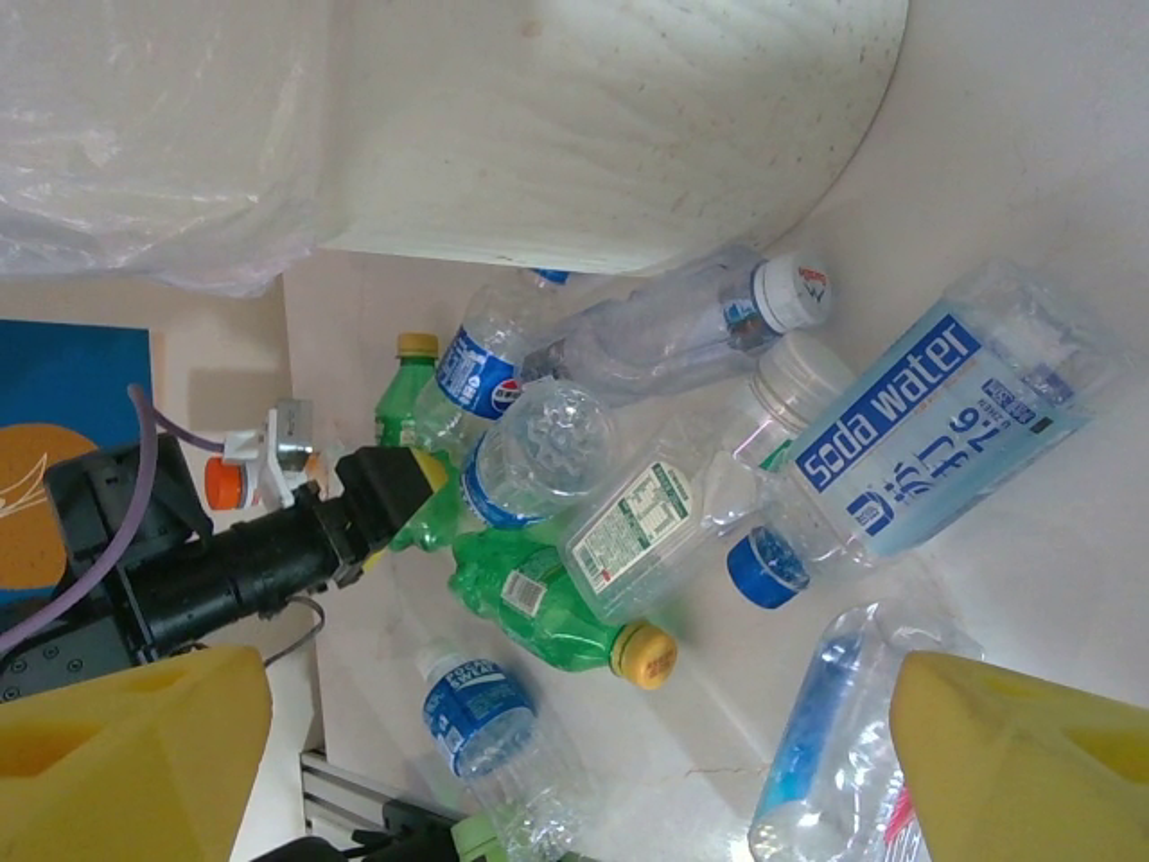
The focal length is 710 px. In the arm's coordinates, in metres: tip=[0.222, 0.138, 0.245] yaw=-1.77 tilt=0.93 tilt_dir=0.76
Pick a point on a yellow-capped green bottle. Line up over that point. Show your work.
Yellow-capped green bottle: at (541, 604)
Going straight down, the gripper lands at: (1063, 530)
Offset right in the picture ≈ -0.224 m
Offset up in the picture ≈ -0.056 m
Picture right, in the arm's axes = (cos(yaw), sin(yaw)) = (cos(-1.77), sin(-1.77)) = (-0.198, -0.980)
Picture up, in the arm's axes = (-sin(yaw), cos(yaw)) = (0.980, -0.198)
Move = offset right * picture right + offset up * picture up = -0.224 * (-0.198, -0.980) + (-0.056) * (0.980, -0.198) = (-0.011, 0.231) m
New position = tip + move = (0.222, 0.138) + (-0.011, 0.231) = (0.211, 0.369) m
Distance to move = sqrt((-0.011)^2 + 0.231^2) = 0.231 m
Lined up to begin with (within 0.02 m)? 0.231 >= 0.02, so no
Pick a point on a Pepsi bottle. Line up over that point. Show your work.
Pepsi bottle: at (478, 369)
Going straight down, the gripper lands at: (1063, 530)
Offset right in the picture ≈ -0.289 m
Offset up in the picture ≈ 0.074 m
Picture right, in the arm's axes = (cos(yaw), sin(yaw)) = (cos(-1.77), sin(-1.77)) = (-0.198, -0.980)
Picture up, in the arm's axes = (-sin(yaw), cos(yaw)) = (0.980, -0.198)
Move = offset right * picture right + offset up * picture up = -0.289 * (-0.198, -0.980) + 0.074 * (0.980, -0.198) = (0.130, 0.269) m
New position = tip + move = (0.222, 0.138) + (0.130, 0.269) = (0.352, 0.407) m
Distance to move = sqrt(0.130^2 + 0.269^2) = 0.299 m
Lined up to begin with (within 0.02 m)? 0.299 >= 0.02, so no
